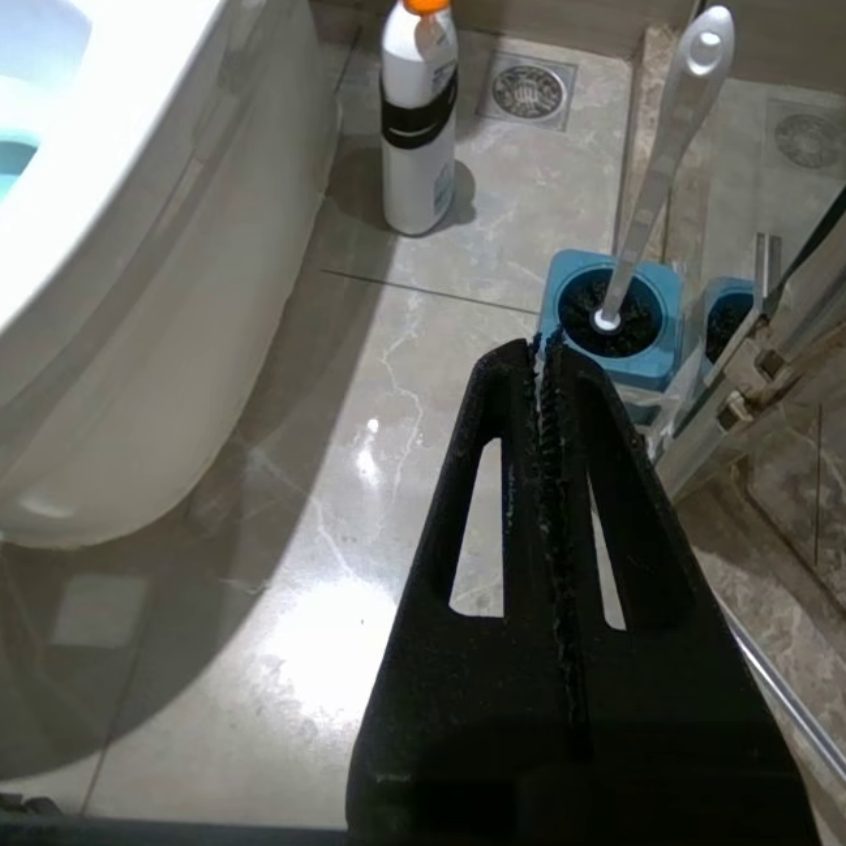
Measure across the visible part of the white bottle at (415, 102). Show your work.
Actual size ≈ 6.7 cm
Edges: (379, 102), (456, 102)
Size in the image = 456 - 379 = 77 px
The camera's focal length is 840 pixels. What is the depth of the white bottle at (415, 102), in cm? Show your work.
Depth = focal length · actual size / size in the image = 840 · 6.7 / 77 = 73.1 cm
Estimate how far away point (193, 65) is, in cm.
40.9
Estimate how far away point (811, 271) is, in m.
0.37
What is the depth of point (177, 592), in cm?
70.0
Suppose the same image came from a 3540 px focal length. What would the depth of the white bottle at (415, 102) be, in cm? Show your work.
Depth = focal length · actual size / size in the image = 3540 · 6.7 / 77 = 308.0 cm
